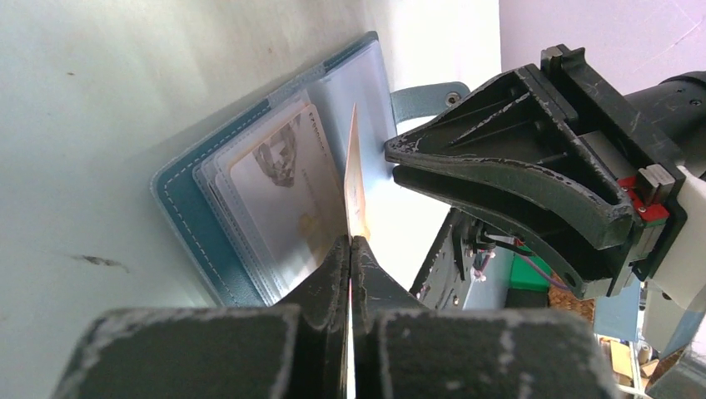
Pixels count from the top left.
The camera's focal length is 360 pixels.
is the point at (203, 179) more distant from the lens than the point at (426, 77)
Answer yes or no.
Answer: no
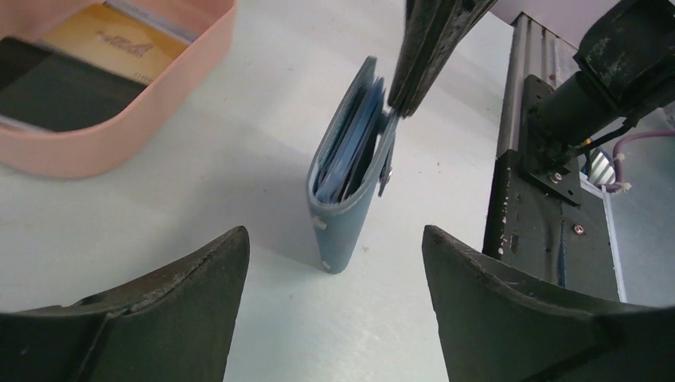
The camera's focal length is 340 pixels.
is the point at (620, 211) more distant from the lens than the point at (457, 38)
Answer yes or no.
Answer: yes
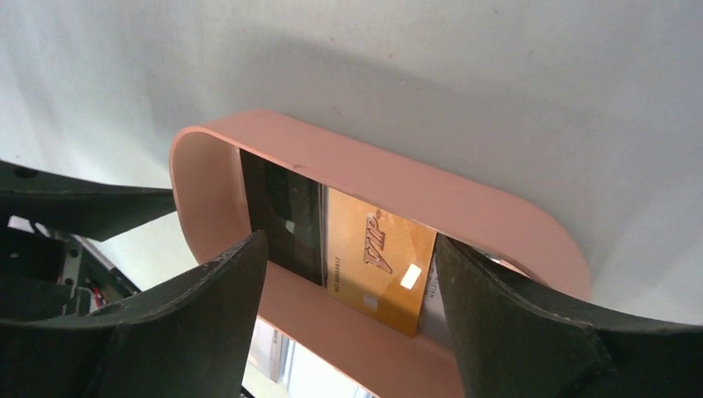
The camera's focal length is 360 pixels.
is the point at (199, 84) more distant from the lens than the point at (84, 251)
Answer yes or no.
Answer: no
